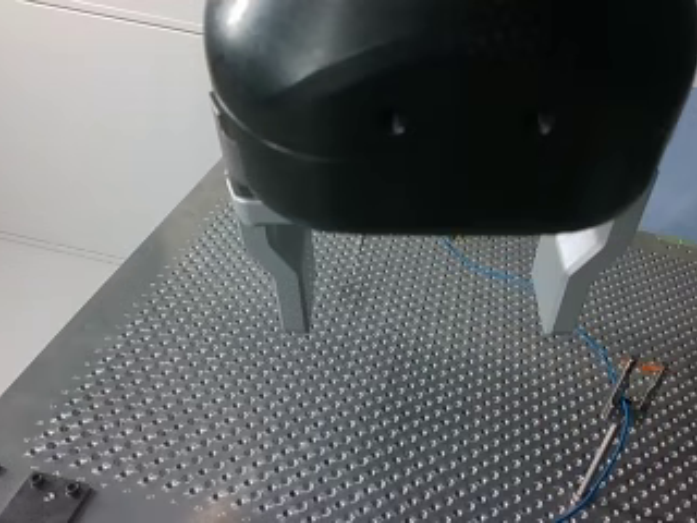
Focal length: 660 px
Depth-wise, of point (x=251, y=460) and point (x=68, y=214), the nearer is point (x=251, y=460).
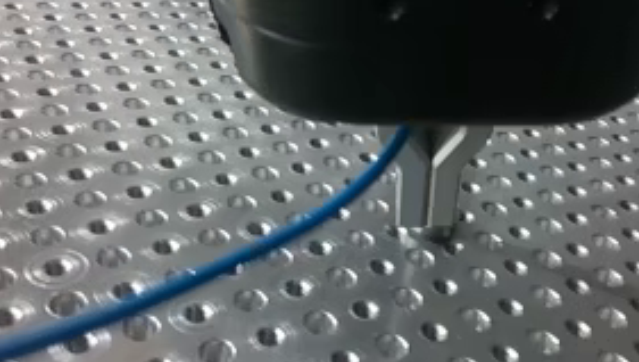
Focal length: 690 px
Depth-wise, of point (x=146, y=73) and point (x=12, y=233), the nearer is point (x=12, y=233).
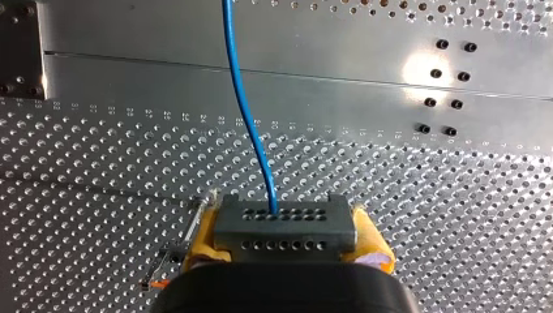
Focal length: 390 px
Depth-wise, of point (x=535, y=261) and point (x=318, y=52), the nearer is point (x=318, y=52).
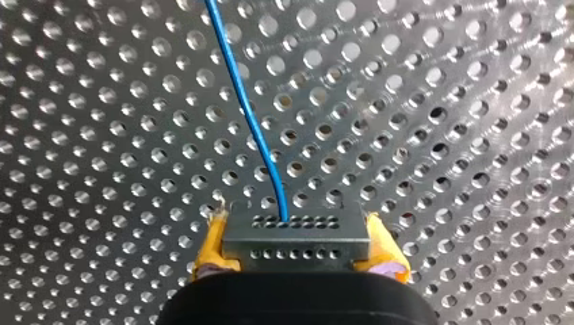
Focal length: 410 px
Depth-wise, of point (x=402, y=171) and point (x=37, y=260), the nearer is point (x=402, y=171).
